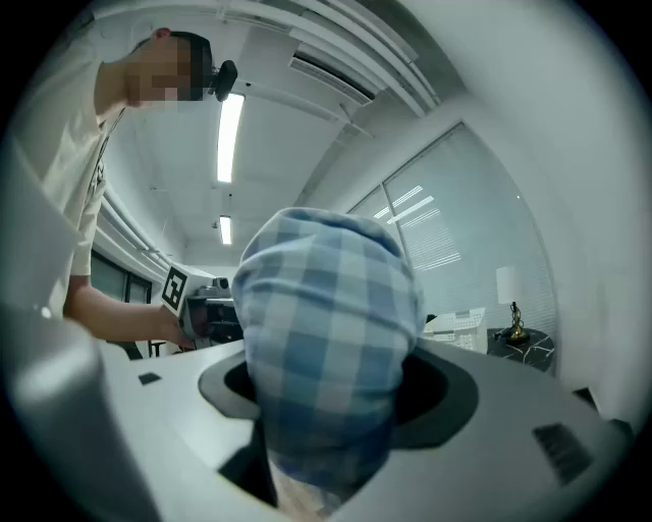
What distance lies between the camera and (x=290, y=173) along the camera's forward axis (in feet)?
8.164

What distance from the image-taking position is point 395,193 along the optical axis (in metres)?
1.537

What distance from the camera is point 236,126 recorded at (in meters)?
1.124

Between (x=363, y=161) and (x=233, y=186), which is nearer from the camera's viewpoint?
(x=363, y=161)

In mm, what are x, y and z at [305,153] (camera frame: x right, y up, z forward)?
(-398, 1666, 2144)

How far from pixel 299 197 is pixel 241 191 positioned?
47.95 inches

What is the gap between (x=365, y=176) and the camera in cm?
190.3

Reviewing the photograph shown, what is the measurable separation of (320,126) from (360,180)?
965mm

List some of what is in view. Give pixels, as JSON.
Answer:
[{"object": "bunched blue-and-white checked cloth", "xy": [327, 327]}]

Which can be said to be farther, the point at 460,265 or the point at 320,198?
the point at 320,198

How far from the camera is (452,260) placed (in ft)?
3.461

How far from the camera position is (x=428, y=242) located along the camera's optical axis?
1241mm

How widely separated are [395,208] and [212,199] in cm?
322.6

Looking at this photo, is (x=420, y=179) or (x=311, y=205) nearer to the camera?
(x=420, y=179)

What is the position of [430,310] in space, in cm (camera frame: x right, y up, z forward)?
(89.3, -46.6, 118.6)

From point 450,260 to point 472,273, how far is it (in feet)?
0.666

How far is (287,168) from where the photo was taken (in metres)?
2.377

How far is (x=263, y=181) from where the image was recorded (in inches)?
100.20
